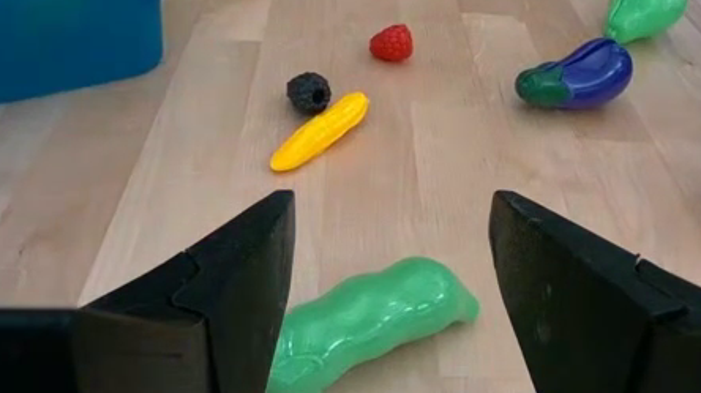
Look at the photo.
fingertip-to-eggplant at (x=580, y=81) lateral offset (centimetres): right 12.1
the strawberry at (x=393, y=40) forward distance from tips along the approach axis (centimetres): 22.0
the eggplant at (x=580, y=81) along-axis offset from fingertips (centimetres): 18.2
the dark berry at (x=308, y=93) depth along approach from the fingertips (centimetres): 16.4
L/R of the dark berry at (x=308, y=93) w.r.t. gripper: left
